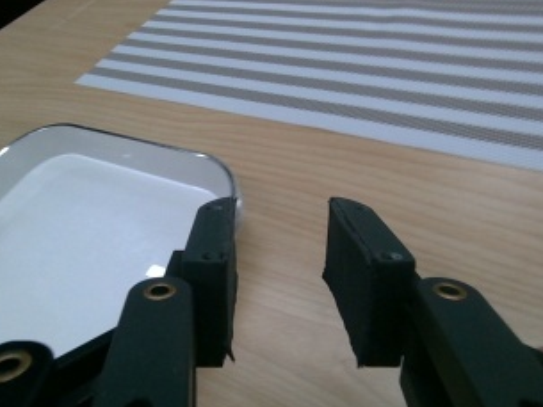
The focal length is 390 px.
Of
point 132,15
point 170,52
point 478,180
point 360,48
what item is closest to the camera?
point 478,180

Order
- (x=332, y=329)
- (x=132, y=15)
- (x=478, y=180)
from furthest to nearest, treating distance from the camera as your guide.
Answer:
(x=132, y=15) > (x=478, y=180) > (x=332, y=329)

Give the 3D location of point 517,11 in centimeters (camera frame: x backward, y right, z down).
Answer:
(-28.4, 17.4, -13.7)

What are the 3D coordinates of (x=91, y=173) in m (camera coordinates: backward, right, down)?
(-0.220, -0.105, -0.018)

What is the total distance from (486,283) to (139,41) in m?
0.324

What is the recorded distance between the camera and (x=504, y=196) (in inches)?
7.34

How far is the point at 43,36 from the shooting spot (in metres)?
0.381

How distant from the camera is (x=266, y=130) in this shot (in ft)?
0.786

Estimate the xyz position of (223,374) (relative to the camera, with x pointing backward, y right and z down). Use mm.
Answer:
(-151, -19, 68)

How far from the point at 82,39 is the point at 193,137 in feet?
0.688

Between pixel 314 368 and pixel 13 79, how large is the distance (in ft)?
1.162

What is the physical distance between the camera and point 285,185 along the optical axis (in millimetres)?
209

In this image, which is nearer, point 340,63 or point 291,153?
point 291,153

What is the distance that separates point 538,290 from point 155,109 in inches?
9.50

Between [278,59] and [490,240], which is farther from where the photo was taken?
[278,59]

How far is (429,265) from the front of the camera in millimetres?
169

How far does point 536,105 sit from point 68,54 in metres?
0.366

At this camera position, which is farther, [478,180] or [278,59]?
[278,59]

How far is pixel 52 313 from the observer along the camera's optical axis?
16.9 cm

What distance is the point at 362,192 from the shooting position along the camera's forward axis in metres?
0.199

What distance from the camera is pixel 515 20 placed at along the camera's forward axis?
0.277 metres

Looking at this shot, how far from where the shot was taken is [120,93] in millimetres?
291

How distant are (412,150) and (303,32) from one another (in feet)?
0.498
